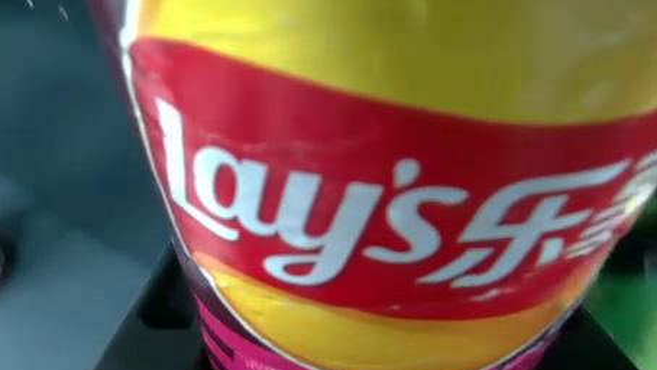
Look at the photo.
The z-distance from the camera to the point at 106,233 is 12.9 inches.
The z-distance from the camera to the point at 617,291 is 7.1 inches.
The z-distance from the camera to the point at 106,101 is 15.7 inches.
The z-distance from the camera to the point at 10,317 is 11.0 inches.
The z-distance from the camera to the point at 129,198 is 13.6 inches.
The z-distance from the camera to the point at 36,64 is 16.7 inches.
